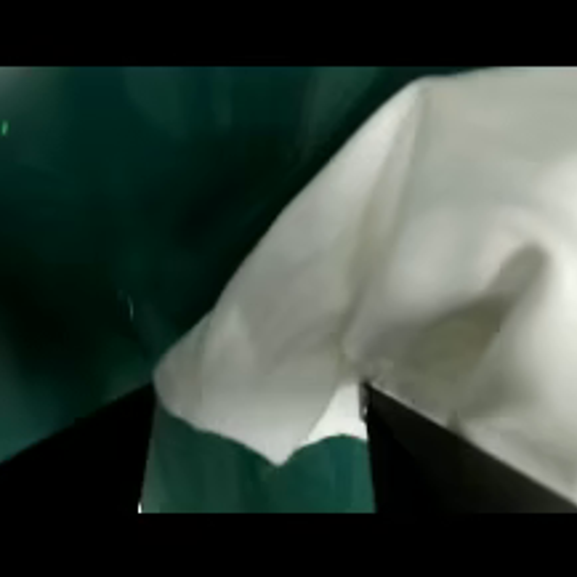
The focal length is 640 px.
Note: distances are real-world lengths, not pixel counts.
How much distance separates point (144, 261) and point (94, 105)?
0.04 metres

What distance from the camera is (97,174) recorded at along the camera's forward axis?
0.13 metres

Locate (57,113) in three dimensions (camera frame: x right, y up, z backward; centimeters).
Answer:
(-4.4, 3.3, -12.0)

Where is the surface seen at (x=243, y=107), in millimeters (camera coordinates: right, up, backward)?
(-9, 37, -130)

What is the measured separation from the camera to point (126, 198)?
132 millimetres

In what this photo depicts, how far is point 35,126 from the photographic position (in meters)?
0.12

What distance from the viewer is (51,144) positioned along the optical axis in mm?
122

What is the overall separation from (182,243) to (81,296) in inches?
1.00

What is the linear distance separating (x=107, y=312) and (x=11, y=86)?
52 mm

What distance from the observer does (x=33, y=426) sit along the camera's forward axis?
0.502 ft

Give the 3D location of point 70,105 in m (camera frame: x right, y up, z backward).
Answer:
(-0.041, 0.035, -0.120)

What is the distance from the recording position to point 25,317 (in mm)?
139

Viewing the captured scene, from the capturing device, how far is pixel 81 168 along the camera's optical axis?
126mm

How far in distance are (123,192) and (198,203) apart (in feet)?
0.05

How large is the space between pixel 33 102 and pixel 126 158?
2.0 cm

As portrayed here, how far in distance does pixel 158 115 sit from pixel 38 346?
5.9cm

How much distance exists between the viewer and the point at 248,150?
134 mm

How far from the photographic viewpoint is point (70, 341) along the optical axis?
0.475 feet
